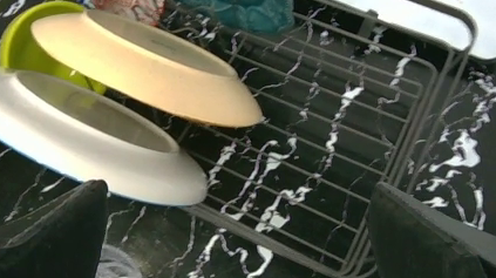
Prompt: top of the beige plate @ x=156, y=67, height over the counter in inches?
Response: 7.1 in

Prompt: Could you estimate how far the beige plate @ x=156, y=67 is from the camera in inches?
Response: 12.6 in

